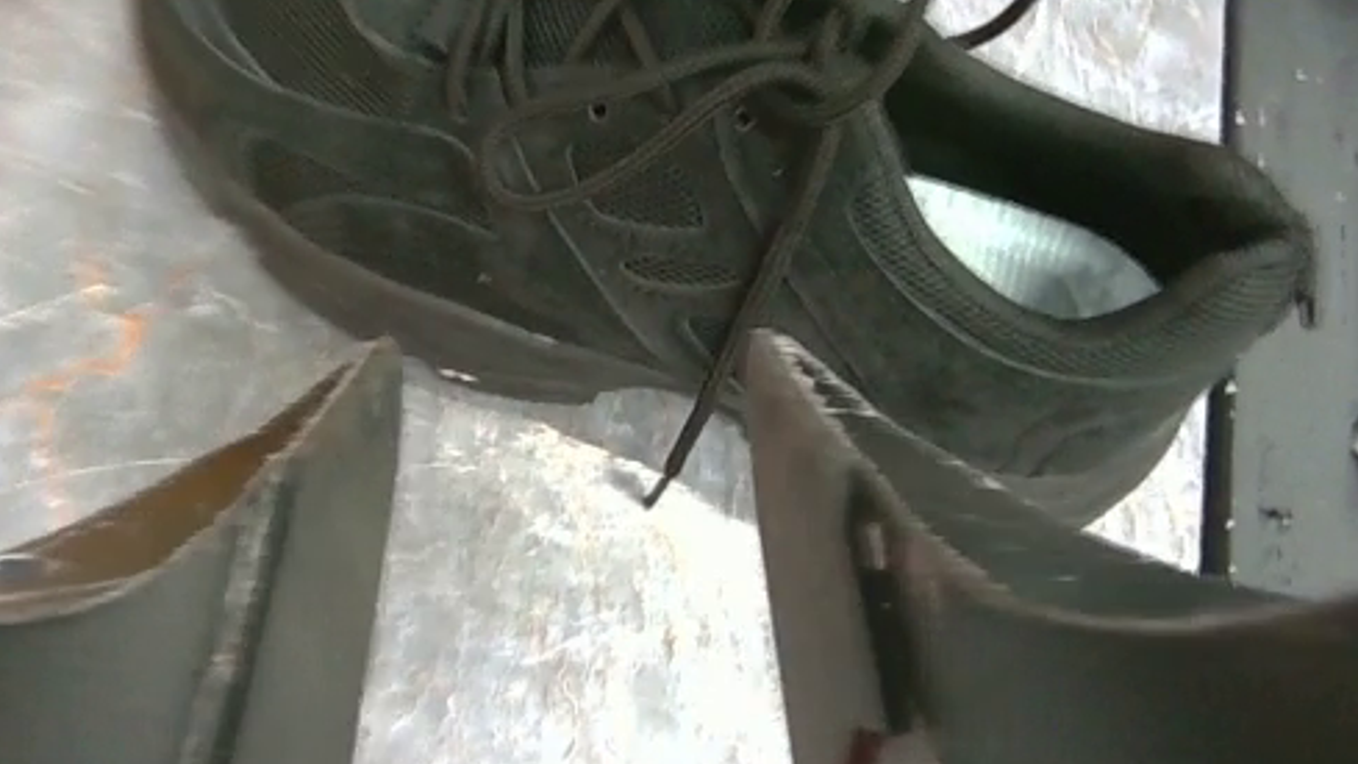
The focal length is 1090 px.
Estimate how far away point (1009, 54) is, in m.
0.36
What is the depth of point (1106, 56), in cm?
36.6
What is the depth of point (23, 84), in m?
0.29
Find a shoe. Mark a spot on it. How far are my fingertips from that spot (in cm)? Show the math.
Where the fingertips would meet: pixel (573, 365), depth ≈ 14.9 cm
Shoe: pixel (559, 156), depth ≈ 23.1 cm
Ahead = object depth − fingertip depth = 23.1 − 14.9 = 8.2 cm
Right of the fingertips ≈ -0.4 cm
Down from the fingertips ≈ -3.4 cm
Total distance = √(ahead² + right² + down²) = √(8.2² + (-0.4)² + (-3.4)²) = 8.9 cm
